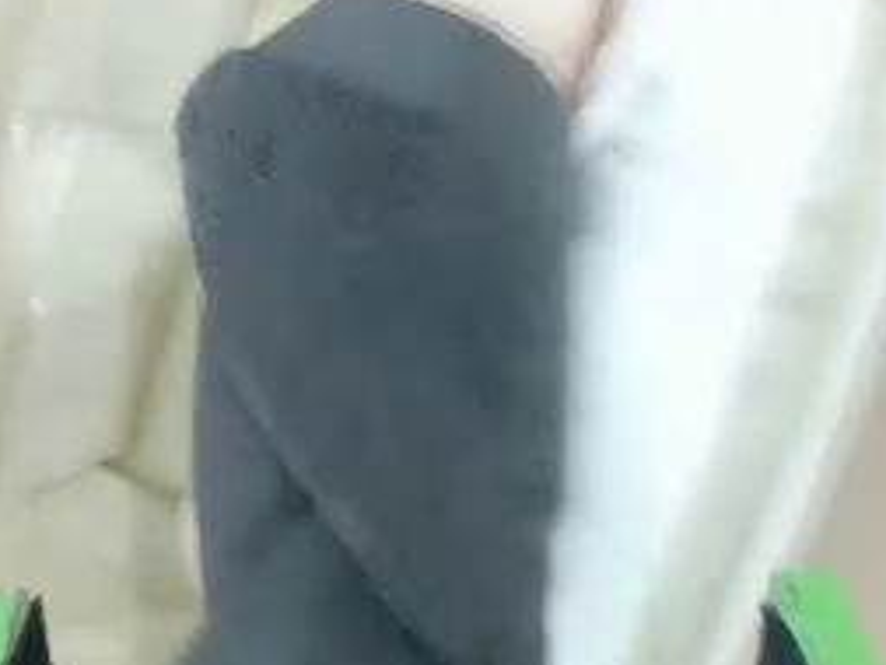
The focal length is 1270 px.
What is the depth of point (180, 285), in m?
0.408
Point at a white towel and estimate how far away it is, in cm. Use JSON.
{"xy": [733, 64], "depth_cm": 27.0}
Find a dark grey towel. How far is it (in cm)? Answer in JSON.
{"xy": [376, 155], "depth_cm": 22.4}
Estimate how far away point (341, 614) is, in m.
0.221
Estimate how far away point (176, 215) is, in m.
0.397
